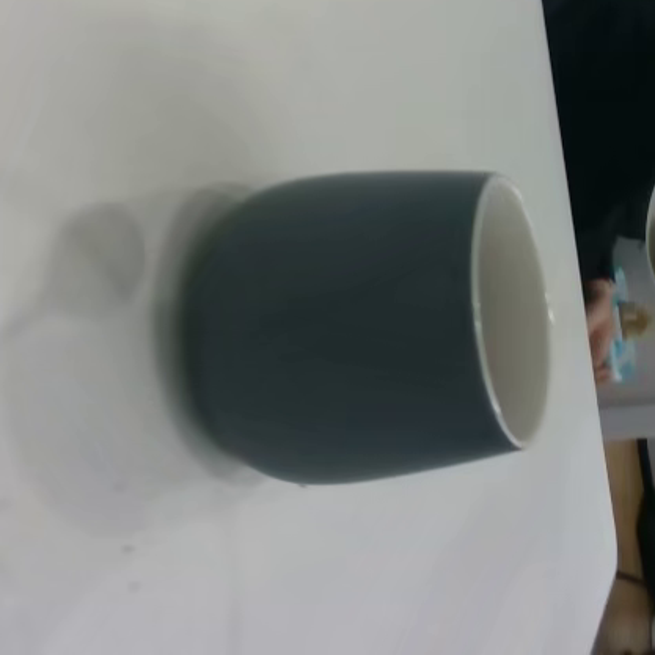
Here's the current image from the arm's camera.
Planning a pinch grasp on the cup: how wide is it?

Something like 110 mm.

Tell me the distance from the viewpoint to the cup.

241 mm or so.

